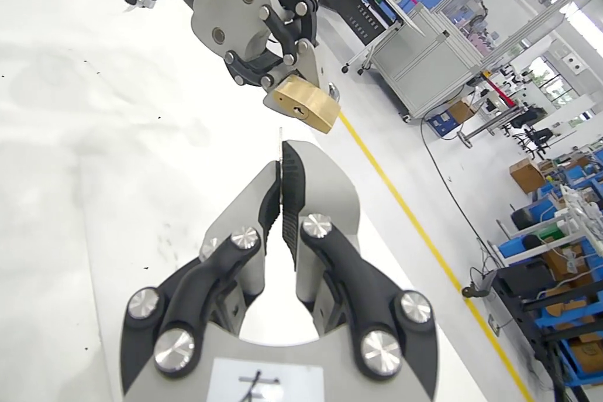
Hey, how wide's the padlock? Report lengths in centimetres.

2.5

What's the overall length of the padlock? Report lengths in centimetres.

4.7

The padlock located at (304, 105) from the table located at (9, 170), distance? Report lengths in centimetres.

29.1

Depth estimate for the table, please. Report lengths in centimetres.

25.7

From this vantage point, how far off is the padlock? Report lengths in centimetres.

18.8

